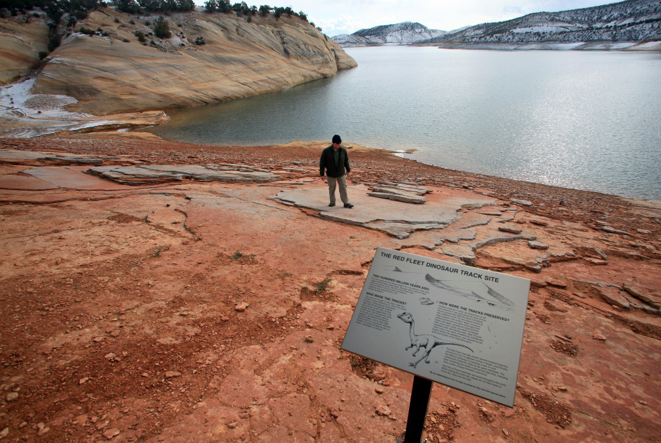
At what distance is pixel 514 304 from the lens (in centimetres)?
259

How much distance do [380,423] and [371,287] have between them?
4.28 feet

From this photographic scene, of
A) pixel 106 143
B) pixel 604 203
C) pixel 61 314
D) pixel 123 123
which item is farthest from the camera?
pixel 123 123

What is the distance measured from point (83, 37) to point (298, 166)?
117 ft

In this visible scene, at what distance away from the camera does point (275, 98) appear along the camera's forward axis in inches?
1644

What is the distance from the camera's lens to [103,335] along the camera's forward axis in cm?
370

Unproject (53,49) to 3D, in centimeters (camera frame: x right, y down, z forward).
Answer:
(-3135, -1946, 3794)

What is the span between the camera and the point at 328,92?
45.0 m

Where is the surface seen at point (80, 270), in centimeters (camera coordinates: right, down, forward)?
(-357, 70, 477)

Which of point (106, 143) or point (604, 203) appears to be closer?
point (604, 203)

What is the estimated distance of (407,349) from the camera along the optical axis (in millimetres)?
2559

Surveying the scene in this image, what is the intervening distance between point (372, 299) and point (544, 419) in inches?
85.3

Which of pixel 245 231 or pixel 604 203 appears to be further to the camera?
pixel 604 203

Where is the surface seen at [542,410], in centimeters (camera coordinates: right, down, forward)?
(212, 189, 335)

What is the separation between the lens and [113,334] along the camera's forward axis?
3.73 meters

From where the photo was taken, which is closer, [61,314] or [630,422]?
[630,422]

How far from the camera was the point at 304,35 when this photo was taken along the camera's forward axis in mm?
60688

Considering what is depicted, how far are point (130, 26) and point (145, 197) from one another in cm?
4547

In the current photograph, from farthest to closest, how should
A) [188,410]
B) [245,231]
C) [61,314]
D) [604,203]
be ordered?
[604,203], [245,231], [61,314], [188,410]

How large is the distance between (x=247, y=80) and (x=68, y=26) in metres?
21.1

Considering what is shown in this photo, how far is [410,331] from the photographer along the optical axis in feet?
8.48

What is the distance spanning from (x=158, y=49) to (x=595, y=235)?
151 feet

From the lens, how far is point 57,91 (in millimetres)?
30188
